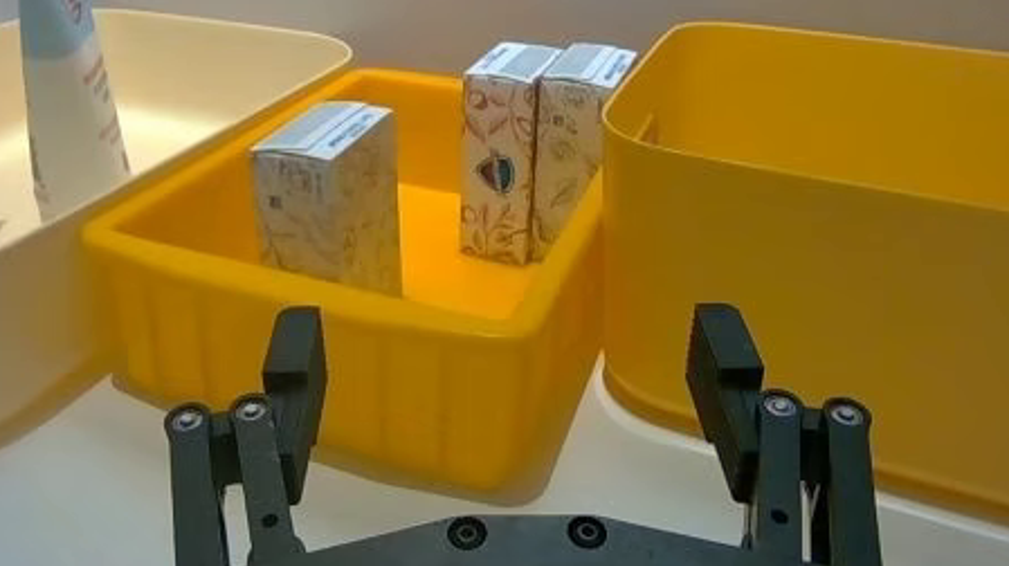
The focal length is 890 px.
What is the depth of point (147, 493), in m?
0.309
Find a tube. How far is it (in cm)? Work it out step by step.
Location: (75, 133)
Edges: (22, 64), (99, 47)
Apparent size = √((99 − 22)² + (64 − 47)²) = 79 px
Physical size ≈ 3.7 cm
Distance from the camera = focal length × physical size ÷ apparent size = 890 × 3.7 ÷ 79 = 41.7 cm
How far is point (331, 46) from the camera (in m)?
0.560
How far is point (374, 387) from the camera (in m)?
0.306
